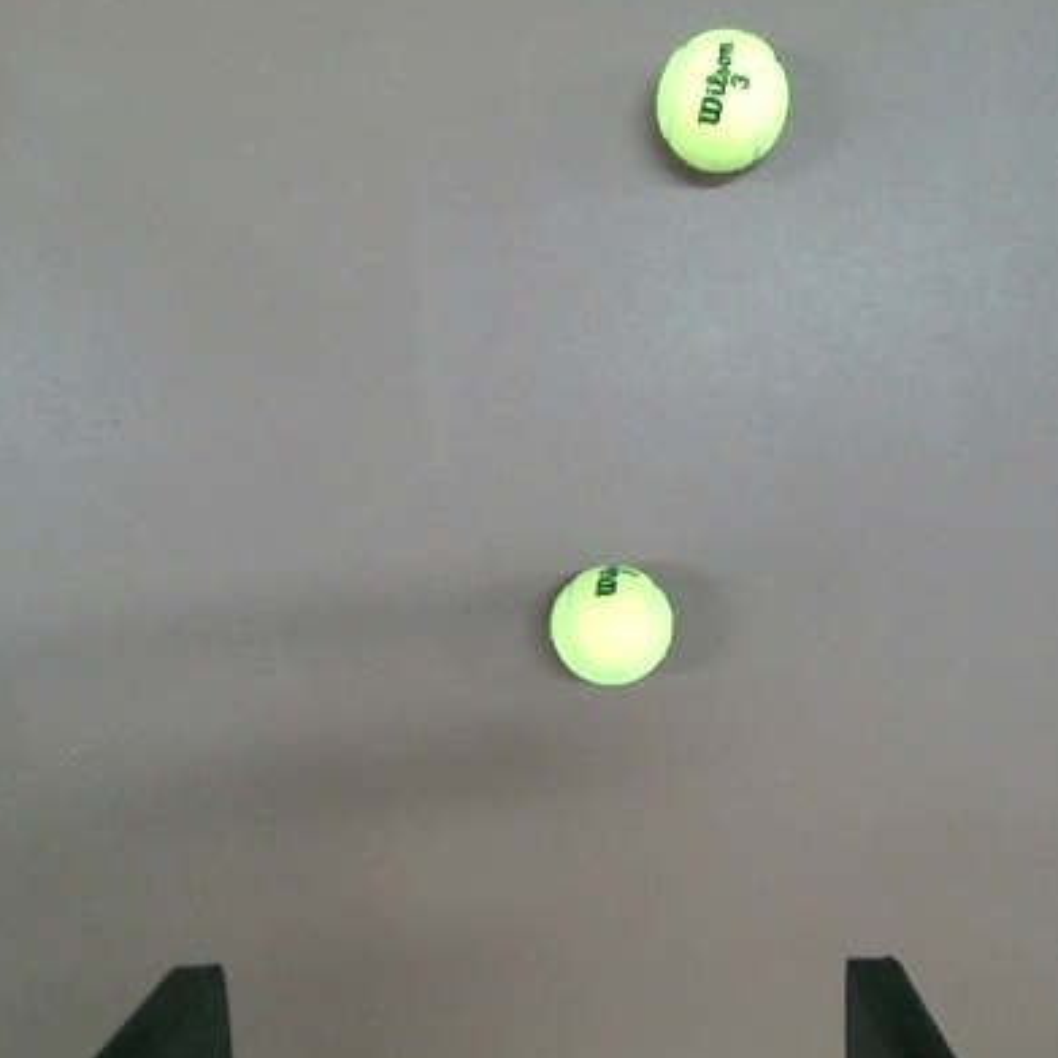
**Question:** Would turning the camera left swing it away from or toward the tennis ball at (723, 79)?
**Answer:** Away from.

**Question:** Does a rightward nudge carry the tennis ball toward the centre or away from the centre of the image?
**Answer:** Away from the centre.

